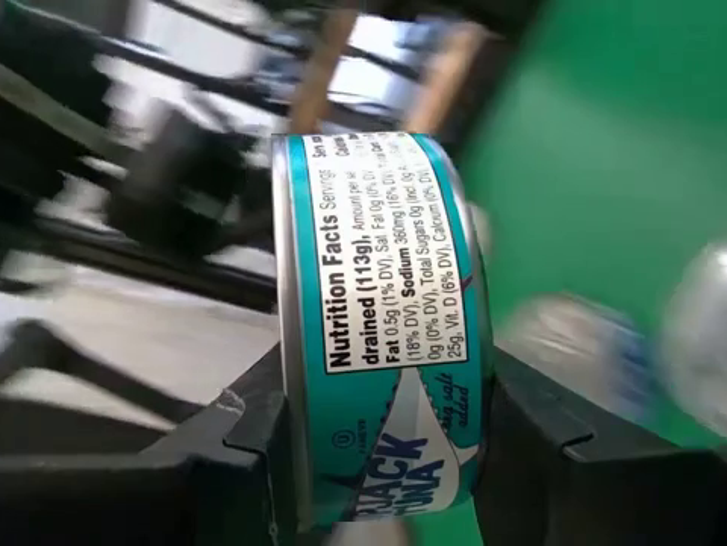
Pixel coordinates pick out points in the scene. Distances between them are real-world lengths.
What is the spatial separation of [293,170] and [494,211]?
34.0 centimetres

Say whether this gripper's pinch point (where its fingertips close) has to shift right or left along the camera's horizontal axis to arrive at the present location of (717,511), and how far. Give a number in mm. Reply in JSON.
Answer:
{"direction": "right", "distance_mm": 23}

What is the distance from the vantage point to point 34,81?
0.601ft

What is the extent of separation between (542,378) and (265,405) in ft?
0.146

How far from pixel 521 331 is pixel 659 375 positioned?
0.071 m

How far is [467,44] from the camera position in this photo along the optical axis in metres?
0.484

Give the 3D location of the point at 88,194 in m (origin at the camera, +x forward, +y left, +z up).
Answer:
(0.211, 0.122, 0.034)

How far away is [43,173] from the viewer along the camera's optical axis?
201 mm

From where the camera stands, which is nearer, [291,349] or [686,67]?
[291,349]

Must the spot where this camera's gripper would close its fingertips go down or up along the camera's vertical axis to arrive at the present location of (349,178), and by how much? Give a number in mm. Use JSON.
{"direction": "up", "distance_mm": 34}

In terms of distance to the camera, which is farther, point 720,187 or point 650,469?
point 720,187

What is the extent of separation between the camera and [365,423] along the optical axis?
7.7cm

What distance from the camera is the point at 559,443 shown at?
6.3 centimetres

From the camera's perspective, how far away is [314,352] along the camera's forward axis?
0.249ft

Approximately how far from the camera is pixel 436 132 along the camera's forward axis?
1.588 ft

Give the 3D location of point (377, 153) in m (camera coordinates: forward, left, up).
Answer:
(0.093, -0.003, 0.022)

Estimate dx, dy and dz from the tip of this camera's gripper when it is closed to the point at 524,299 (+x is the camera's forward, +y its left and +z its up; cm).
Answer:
(23.4, -10.5, -0.1)

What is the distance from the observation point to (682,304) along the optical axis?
207mm

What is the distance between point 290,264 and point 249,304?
1.567 feet

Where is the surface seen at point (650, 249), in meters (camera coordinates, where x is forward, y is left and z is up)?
(0.263, -0.150, 0.012)

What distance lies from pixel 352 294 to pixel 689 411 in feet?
0.584

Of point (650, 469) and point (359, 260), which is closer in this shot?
point (650, 469)

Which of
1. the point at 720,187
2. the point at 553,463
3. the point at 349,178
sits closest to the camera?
the point at 553,463

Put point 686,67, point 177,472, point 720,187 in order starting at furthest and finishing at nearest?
point 686,67, point 720,187, point 177,472

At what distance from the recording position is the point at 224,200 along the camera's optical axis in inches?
9.10

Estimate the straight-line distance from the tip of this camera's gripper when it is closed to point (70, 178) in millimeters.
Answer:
173

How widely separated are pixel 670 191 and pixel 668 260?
38mm
